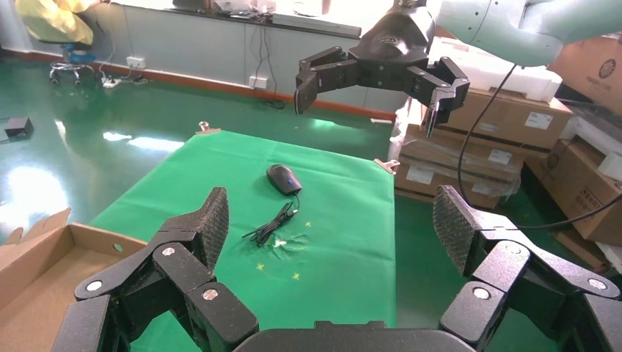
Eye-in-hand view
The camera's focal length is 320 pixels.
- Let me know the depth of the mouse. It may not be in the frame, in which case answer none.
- about 77.4 cm
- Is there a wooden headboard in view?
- no
